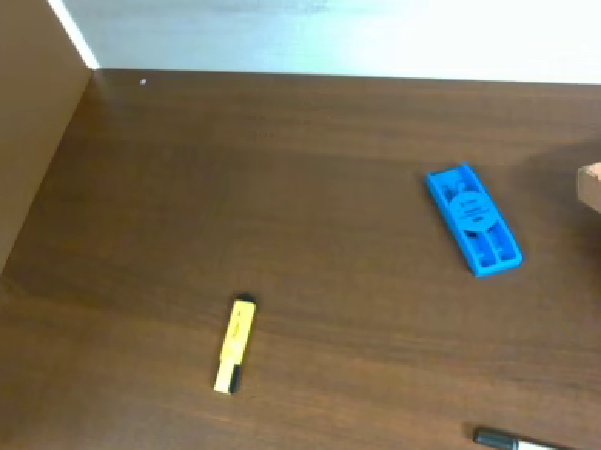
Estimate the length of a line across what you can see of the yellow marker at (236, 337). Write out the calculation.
Real size ≈ 11.8 cm
Edges: (224, 392), (246, 294)
Size in the image = √((246 - 224)² + (392 - 294)²) = 100 px
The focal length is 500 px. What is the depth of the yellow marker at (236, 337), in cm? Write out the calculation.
Depth = focal length × real size / size in the image = 500 × 11.8 / 100 = 59.0 cm
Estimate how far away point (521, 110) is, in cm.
68.1
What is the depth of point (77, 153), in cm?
80.7
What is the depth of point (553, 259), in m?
0.575
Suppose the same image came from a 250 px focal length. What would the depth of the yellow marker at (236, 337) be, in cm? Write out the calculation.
Depth = focal length × real size / size in the image = 250 × 11.8 / 100 = 29.5 cm
